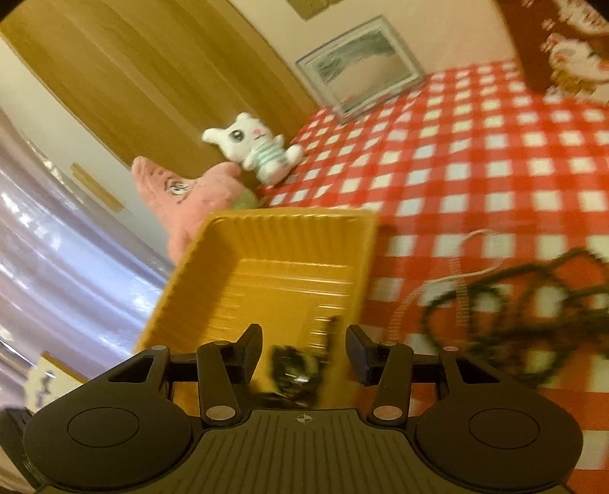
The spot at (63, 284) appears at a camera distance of 93 centimeters.
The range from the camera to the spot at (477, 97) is 35 centimeters.
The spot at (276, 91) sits 64 centimeters from the camera.
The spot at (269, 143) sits 53 centimeters from the camera.
